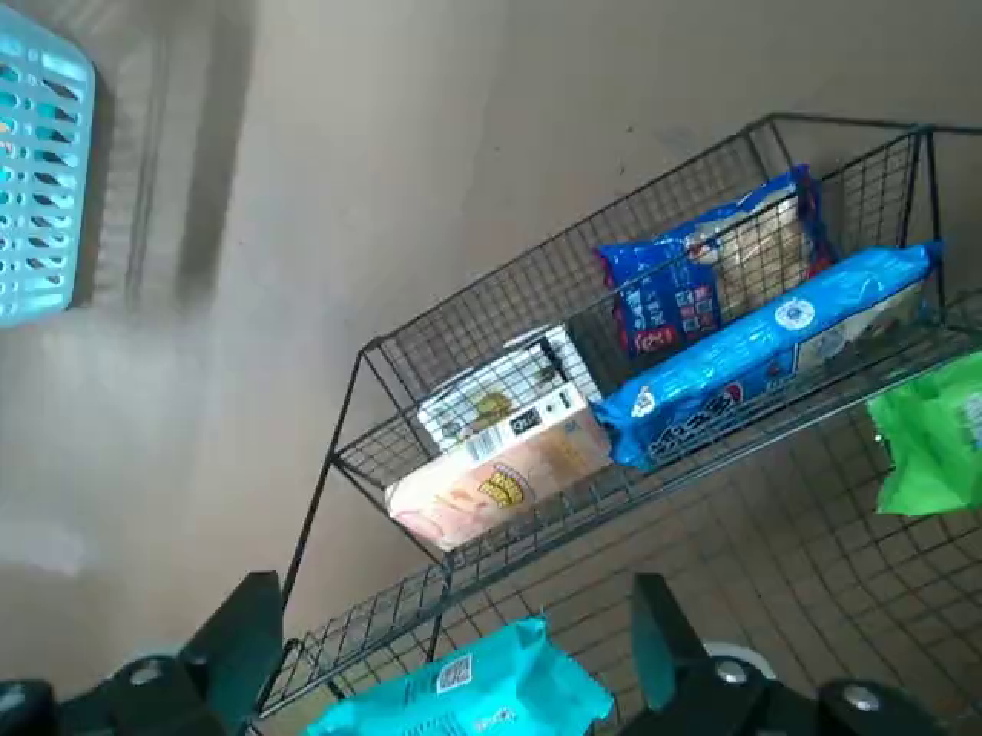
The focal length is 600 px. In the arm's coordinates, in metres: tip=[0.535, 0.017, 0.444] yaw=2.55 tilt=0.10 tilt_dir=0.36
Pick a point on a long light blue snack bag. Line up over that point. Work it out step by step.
Long light blue snack bag: at (660, 410)
Going straight down, the gripper lands at: (511, 339)
Gap right in the picture ≈ 0.101 m
Gap up in the picture ≈ -0.018 m
Picture right, in the arm's axes = (cos(yaw), sin(yaw)) = (cos(2.55), sin(2.55)) = (-0.830, 0.558)
Picture up, in the arm's axes = (-sin(yaw), cos(yaw)) = (-0.558, -0.830)
Move = gap right * picture right + gap up * picture up = 0.101 * (-0.830, 0.558) + (-0.018) * (-0.558, -0.830) = (-0.074, 0.071) m
Goal = tip + move = (0.535, 0.017) + (-0.074, 0.071) = (0.461, 0.088) m
Length of the move = sqrt((-0.074)^2 + 0.071^2) = 0.103 m
Lined up to begin with (within 0.02 m)? 0.103 >= 0.02, so no
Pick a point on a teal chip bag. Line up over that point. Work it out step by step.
Teal chip bag: at (507, 683)
Going straight down, the gripper lands at: (511, 339)
Gap right in the picture ≈ 0.009 m
Gap up in the picture ≈ -0.080 m
Picture right, in the arm's axes = (cos(yaw), sin(yaw)) = (cos(2.55), sin(2.55)) = (-0.830, 0.558)
Picture up, in the arm's axes = (-sin(yaw), cos(yaw)) = (-0.558, -0.830)
Move = gap right * picture right + gap up * picture up = 0.009 * (-0.830, 0.558) + (-0.080) * (-0.558, -0.830) = (0.037, 0.071) m
Goal = tip + move = (0.535, 0.017) + (0.037, 0.071) = (0.572, 0.088) m
Length of the move = sqrt(0.037^2 + 0.071^2) = 0.080 m
Lined up to begin with (within 0.02 m)? 0.080 >= 0.02, so no
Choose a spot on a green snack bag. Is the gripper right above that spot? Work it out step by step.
Green snack bag: at (929, 417)
Going straight down, the gripper lands at: (511, 339)
Gap right in the picture ≈ 0.148 m
Gap up in the picture ≈ 0.029 m, ignoring height (the point only appears below the landing spot because of the viewpoint)
Picture right, in the arm's axes = (cos(yaw), sin(yaw)) = (cos(2.55), sin(2.55)) = (-0.830, 0.558)
Picture up, in the arm's axes = (-sin(yaw), cos(yaw)) = (-0.558, -0.830)
Move = gap right * picture right + gap up * picture up = 0.148 * (-0.830, 0.558) + 0.029 * (-0.558, -0.830) = (-0.139, 0.059) m
Goal = tip + move = (0.535, 0.017) + (-0.139, 0.059) = (0.396, 0.076) m
Length of the move = sqrt((-0.139)^2 + 0.059^2) = 0.151 m
Lined up (within 0.02 m)? 0.151 >= 0.02, so no
